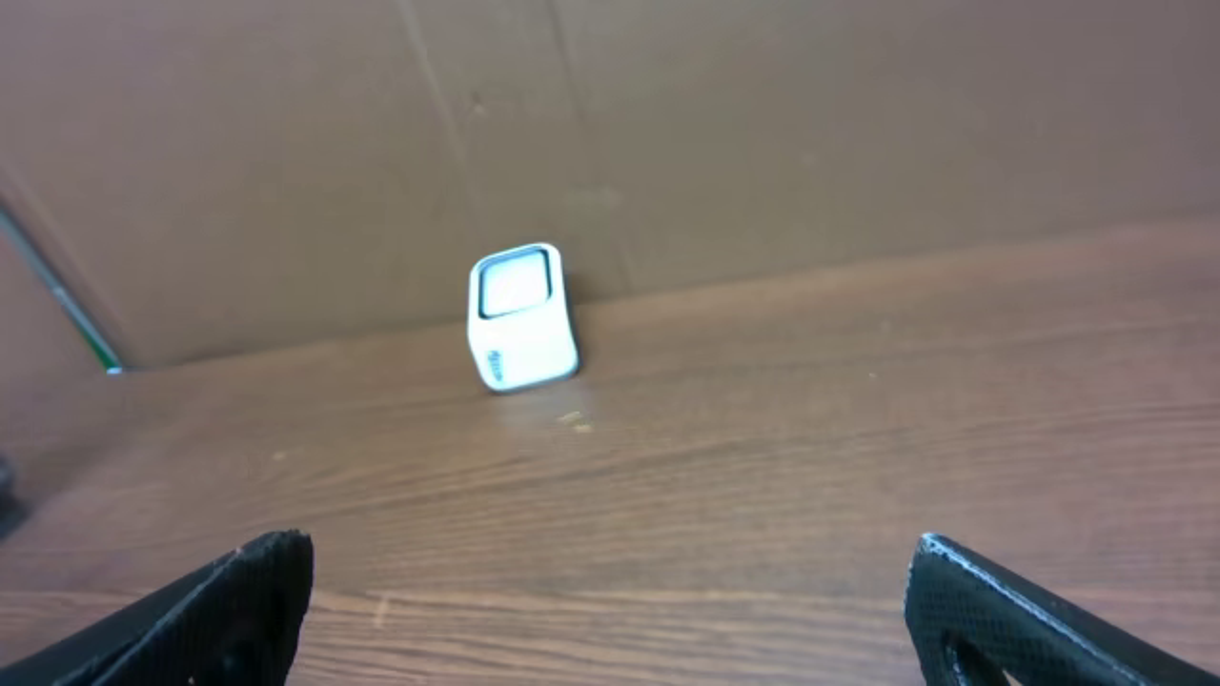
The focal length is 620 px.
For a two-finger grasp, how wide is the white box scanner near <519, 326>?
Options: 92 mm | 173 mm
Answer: 92 mm
